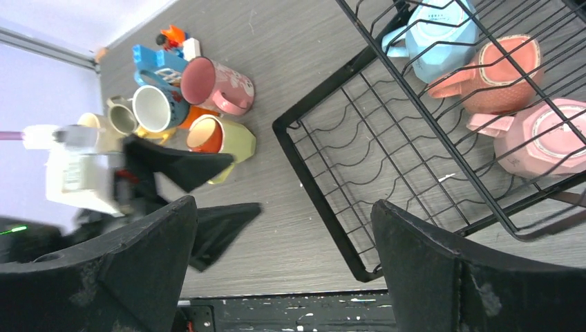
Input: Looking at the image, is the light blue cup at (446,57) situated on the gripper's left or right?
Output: right
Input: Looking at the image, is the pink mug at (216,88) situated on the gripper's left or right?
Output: left
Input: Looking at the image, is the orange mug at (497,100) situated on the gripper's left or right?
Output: right
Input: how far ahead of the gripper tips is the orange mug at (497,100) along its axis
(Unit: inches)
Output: 7.1 inches
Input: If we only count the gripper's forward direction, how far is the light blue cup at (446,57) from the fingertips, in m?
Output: 0.226 meters
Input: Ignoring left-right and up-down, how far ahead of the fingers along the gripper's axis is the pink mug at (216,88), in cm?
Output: 34.5 centimeters
